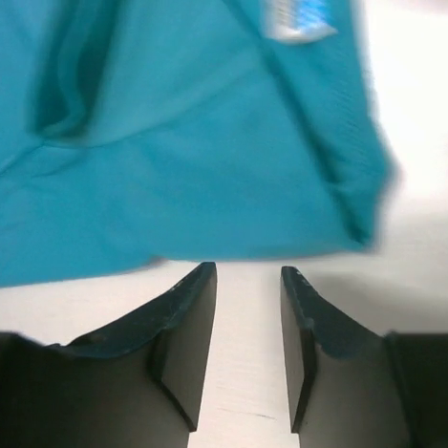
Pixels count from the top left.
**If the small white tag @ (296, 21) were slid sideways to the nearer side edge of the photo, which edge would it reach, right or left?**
right

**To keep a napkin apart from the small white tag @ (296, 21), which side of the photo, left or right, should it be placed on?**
left

